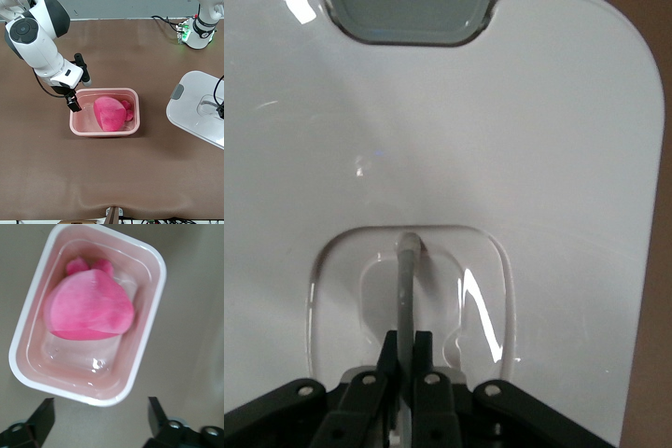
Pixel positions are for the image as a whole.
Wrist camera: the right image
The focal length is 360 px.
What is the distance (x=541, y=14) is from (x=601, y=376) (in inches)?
6.75

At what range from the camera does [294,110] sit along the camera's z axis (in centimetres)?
14.0

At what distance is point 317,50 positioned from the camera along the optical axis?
134 millimetres

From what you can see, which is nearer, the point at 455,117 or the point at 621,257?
the point at 455,117

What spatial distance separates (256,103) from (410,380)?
0.122 m

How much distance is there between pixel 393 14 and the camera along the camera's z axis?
13.1 cm

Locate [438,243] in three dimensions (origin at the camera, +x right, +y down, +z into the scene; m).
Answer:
(-0.004, 0.009, 0.165)

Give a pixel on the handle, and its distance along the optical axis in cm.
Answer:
[406,276], 14.7 cm

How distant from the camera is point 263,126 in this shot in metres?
0.140

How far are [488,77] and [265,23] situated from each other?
0.084 meters

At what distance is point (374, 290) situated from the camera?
16.2 centimetres

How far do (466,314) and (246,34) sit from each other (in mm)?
146

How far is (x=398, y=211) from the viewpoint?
0.155 m

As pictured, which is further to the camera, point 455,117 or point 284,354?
point 284,354

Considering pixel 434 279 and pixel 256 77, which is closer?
pixel 256 77

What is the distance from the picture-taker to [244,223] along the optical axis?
14.9 centimetres

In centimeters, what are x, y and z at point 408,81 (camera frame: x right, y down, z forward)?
(-1.5, -5.4, 13.8)

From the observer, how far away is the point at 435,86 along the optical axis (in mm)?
140
